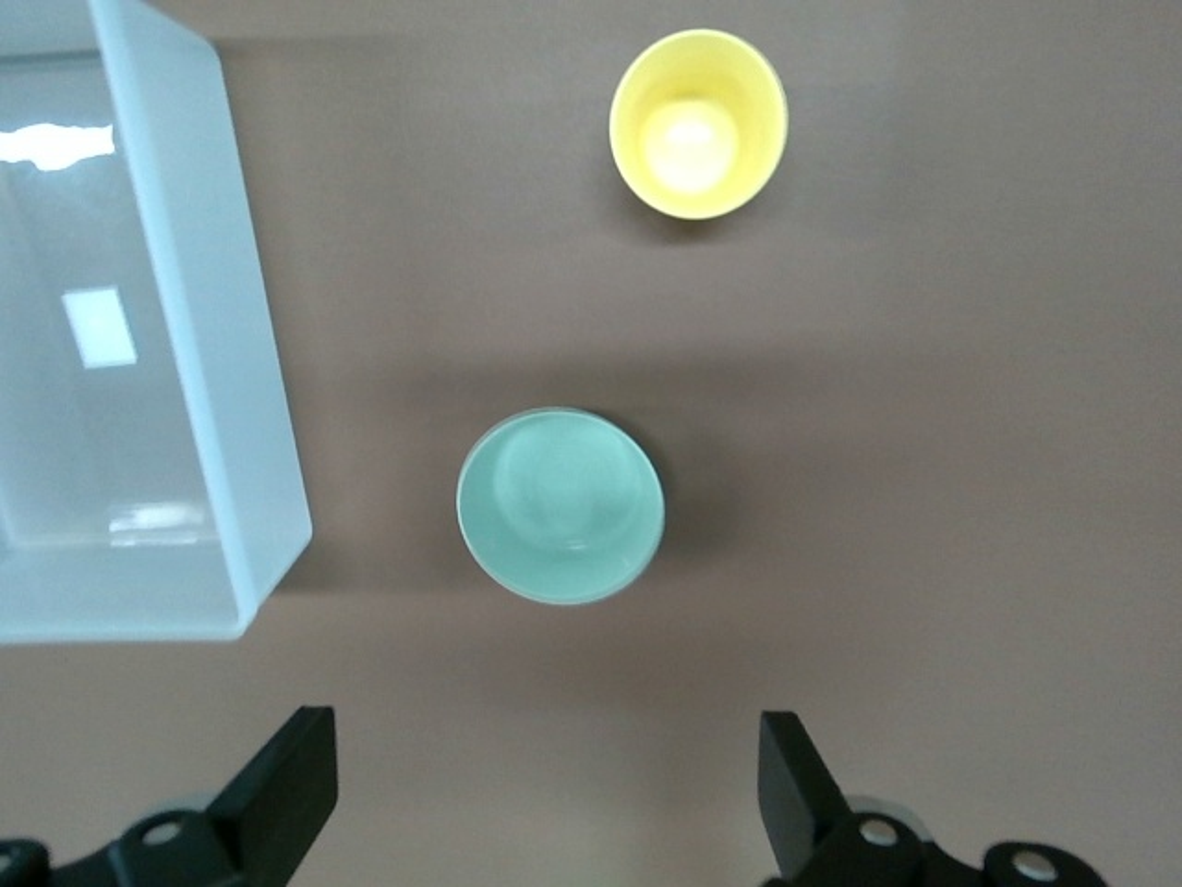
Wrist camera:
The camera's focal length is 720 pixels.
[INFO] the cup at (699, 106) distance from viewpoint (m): 0.38
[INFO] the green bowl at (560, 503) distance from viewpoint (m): 0.46
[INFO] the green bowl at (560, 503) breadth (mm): 124
